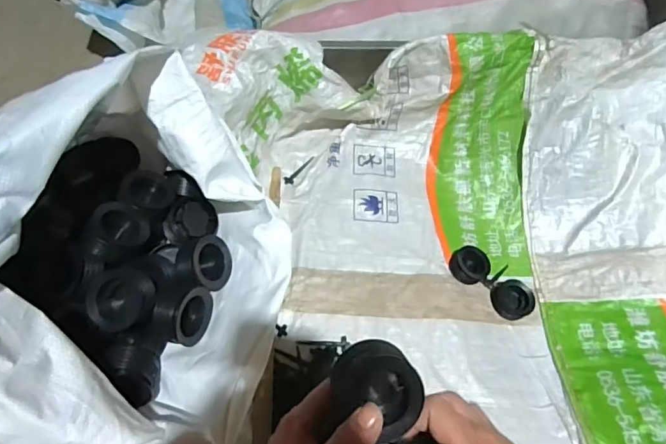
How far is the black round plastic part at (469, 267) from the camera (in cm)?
77.4
